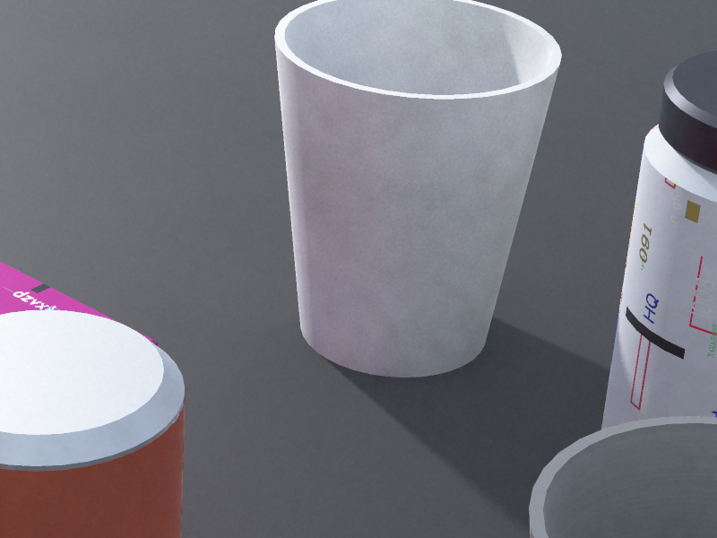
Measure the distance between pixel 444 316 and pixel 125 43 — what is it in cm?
30.6

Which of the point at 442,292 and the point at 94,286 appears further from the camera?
the point at 94,286

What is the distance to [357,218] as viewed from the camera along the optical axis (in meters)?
0.595

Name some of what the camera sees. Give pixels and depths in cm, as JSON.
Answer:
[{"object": "cup", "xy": [407, 171], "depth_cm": 58.1}]

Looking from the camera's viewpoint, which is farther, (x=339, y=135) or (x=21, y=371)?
(x=339, y=135)

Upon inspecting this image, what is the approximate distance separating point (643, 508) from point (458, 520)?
0.404 ft

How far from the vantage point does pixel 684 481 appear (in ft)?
1.451

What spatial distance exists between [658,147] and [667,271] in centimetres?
3.3

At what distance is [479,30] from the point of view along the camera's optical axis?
64.0cm

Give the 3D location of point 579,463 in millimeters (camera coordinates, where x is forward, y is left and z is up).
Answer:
(425, -49, -43)

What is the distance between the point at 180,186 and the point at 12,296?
0.800 ft

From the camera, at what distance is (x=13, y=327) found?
374mm

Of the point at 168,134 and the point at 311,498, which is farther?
the point at 168,134

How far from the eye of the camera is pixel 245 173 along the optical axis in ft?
2.475

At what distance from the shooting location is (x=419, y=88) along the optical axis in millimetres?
653

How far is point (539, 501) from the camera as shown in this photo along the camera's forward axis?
40.6 centimetres

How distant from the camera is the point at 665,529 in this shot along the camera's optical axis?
0.446 m

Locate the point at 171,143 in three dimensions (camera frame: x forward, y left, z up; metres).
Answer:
(0.775, 0.075, 0.051)
